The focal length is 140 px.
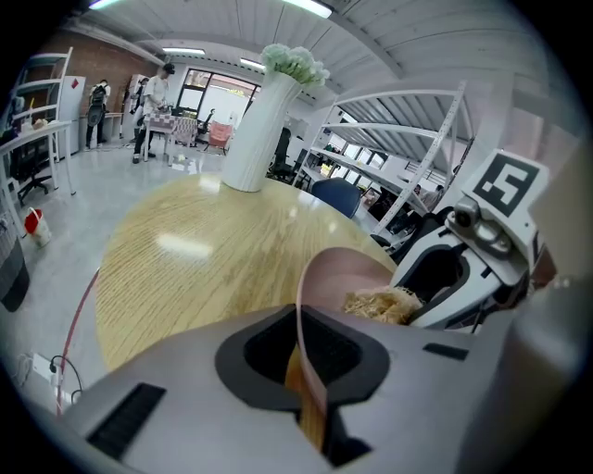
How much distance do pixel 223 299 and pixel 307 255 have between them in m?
0.128

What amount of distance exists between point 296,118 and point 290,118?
20.1cm

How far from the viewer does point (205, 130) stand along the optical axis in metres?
3.512

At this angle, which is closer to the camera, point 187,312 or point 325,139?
point 187,312

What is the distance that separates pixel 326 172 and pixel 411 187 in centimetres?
606.3

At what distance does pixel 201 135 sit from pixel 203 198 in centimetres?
579.4

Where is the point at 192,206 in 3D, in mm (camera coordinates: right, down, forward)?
(-145, -42, 168)

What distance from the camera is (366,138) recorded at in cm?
151.9

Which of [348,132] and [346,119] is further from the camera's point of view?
[346,119]

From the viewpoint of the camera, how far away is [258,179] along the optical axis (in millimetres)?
268

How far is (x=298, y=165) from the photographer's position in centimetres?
261.1

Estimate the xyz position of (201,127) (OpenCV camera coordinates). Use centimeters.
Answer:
(-314.2, -366.2, 341.7)

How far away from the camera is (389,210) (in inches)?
33.91

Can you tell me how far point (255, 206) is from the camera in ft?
0.802

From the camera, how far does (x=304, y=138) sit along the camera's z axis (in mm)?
4590

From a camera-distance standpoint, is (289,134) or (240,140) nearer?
(240,140)

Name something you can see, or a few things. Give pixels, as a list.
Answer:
- sponge [380, 305]

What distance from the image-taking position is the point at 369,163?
5956mm
